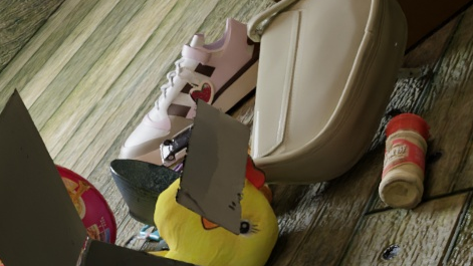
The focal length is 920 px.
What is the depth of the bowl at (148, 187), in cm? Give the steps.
Opposite edges: (110, 172), (180, 172)
True size across the line of sight ~ 8.9 cm
Size in pixels = 180 - 110 = 70 px
Depth = focal length * true size / size in pixels = 920 * 8.9 / 70 = 117.0 cm
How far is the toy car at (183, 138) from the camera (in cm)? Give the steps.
Opposite edges: (161, 161), (220, 110)
True size across the line of sight ~ 11.1 cm
Size in pixels = sqrt((220 - 161)**2 + (161 - 110)**2) = 78 px
Depth = focal length * true size / size in pixels = 920 * 11.1 / 78 = 130.9 cm
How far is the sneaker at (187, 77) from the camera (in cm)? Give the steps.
Opposite edges: (118, 156), (255, 45)
True size across the line of sight ~ 26.4 cm
Size in pixels = sqrt((255 - 118)**2 + (156 - 45)**2) = 176 px
Depth = focal length * true size / size in pixels = 920 * 26.4 / 176 = 138.0 cm
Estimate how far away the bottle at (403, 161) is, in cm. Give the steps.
Opposite edges: (409, 112), (400, 209)
True size across the line of sight ~ 9.2 cm
Size in pixels = sqrt((409 - 400)**2 + (209 - 112)**2) = 97 px
Depth = focal length * true size / size in pixels = 920 * 9.2 / 97 = 87.3 cm
